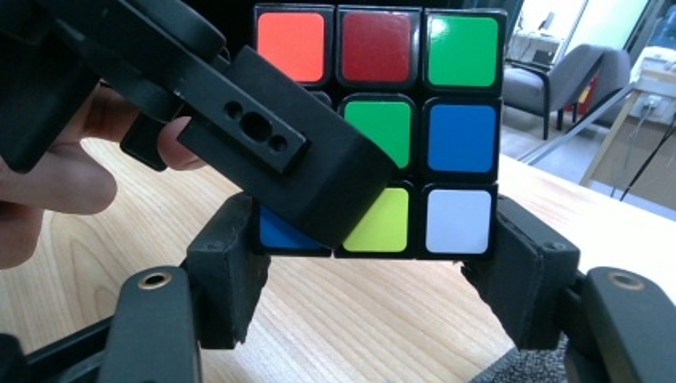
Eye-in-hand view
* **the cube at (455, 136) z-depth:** 3.0 inches
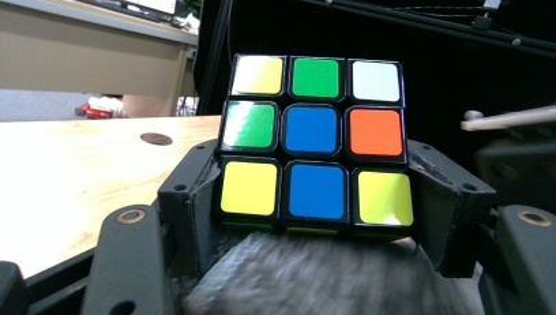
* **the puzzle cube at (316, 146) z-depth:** 3.5 inches
